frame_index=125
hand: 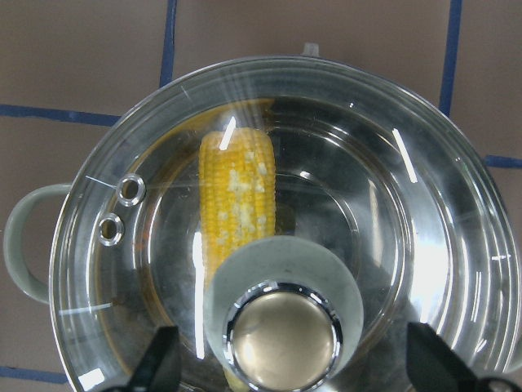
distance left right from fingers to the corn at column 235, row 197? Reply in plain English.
Lining my fingers up with the corn at column 235, row 197 takes a sideways move of 2.8 centimeters to the left.
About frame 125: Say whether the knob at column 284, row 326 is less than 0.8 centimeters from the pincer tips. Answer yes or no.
No
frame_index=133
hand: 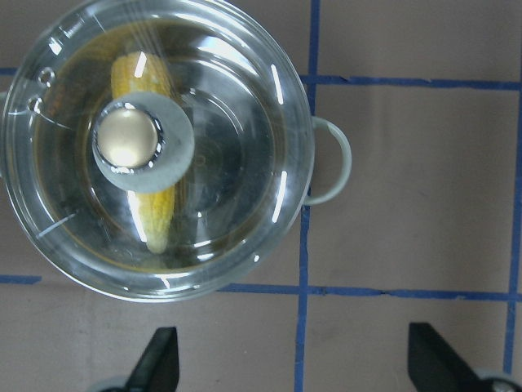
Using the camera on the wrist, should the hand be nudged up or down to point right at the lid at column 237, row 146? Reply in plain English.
Judging by the wrist camera, the tool tip reaches alignment with the lid at column 237, row 146 by moving up.
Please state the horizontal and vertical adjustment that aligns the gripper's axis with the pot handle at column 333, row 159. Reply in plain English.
Aiming the tool tip at the pot handle at column 333, row 159 without moving forward requires 6.6 centimeters to the right and 6.9 centimeters up.
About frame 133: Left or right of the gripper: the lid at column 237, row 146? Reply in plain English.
To bring the tool in line with the lid at column 237, row 146, nudge it left.
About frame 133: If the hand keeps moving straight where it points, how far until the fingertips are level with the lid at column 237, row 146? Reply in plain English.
The approach-axis offset between the TCP and the lid at column 237, row 146 is 23.2 centimeters.
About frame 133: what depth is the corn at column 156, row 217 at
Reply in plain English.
The range from the camera to the corn at column 156, row 217 is 32.5 centimeters.
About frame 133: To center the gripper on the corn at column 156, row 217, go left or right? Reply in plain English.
Relative to the end effector, the corn at column 156, row 217 falls on the left.
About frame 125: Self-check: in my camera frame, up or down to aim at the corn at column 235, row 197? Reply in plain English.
Pointing the TCP at the corn at column 235, row 197 means moving it in the image up.
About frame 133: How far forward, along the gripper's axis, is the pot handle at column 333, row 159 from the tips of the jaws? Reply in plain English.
Depth-wise, along the approach, the pot handle at column 333, row 159 lies in front of the fingers by 27.1 centimeters.
